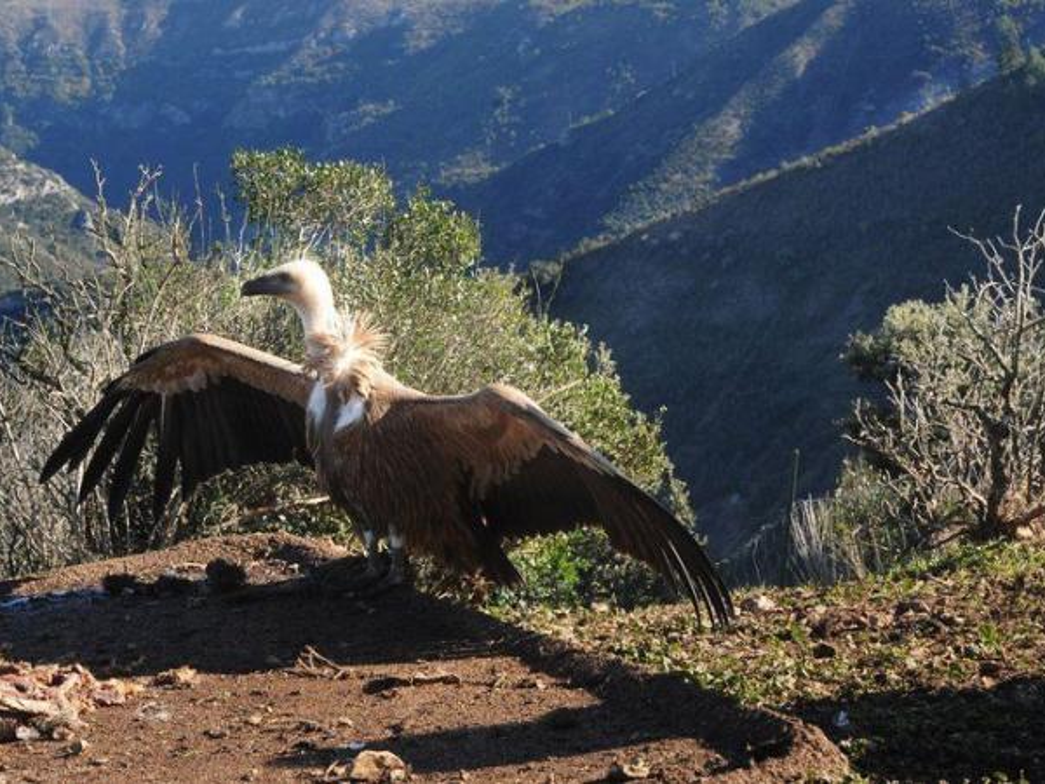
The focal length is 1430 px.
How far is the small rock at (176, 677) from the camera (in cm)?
581.6
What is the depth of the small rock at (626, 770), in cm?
439.8
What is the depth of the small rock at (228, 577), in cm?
721.1
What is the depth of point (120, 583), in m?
7.426
